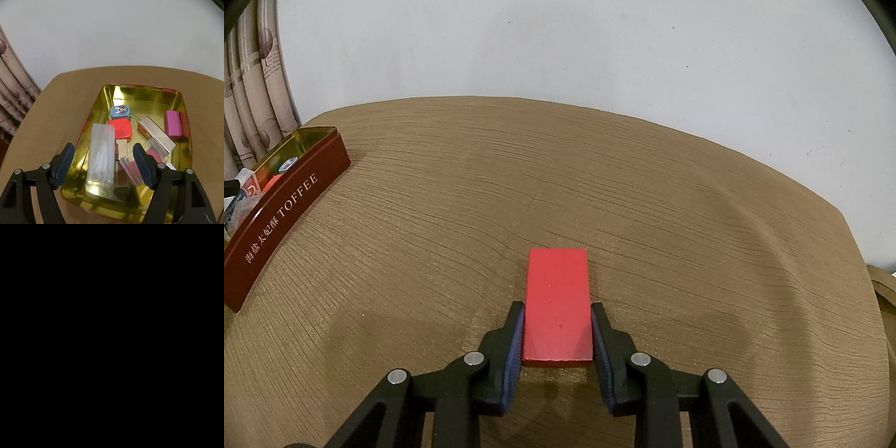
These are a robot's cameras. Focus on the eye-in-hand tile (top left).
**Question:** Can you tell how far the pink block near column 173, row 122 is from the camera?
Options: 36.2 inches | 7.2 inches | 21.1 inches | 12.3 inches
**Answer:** 7.2 inches

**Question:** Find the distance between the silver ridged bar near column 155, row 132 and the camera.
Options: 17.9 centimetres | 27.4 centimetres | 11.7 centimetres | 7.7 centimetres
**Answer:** 17.9 centimetres

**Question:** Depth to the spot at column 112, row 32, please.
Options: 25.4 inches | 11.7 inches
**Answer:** 11.7 inches

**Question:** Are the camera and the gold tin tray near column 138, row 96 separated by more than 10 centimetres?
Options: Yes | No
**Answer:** Yes

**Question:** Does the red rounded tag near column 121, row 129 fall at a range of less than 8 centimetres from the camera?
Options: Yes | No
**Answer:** No

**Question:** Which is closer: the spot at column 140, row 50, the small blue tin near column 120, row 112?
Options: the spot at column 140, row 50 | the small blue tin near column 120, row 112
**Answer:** the small blue tin near column 120, row 112

